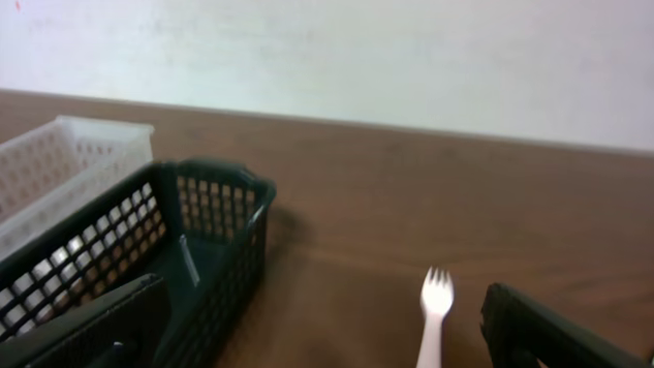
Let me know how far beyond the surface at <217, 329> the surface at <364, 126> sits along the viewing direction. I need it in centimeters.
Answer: 36.1 cm
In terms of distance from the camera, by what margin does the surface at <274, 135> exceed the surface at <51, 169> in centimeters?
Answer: 20.8 cm
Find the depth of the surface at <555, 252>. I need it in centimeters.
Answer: 34.8 cm
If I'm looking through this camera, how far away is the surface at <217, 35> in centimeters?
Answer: 54.7 cm
